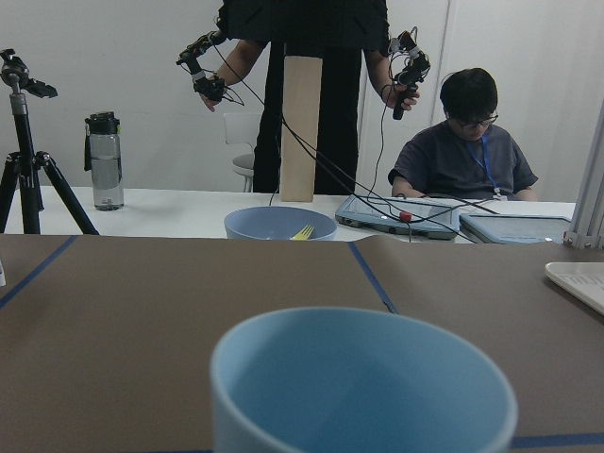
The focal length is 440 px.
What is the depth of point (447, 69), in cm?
243.7
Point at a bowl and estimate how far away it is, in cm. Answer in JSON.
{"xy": [260, 222], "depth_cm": 82.2}
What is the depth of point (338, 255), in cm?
61.4
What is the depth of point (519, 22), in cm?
239.4
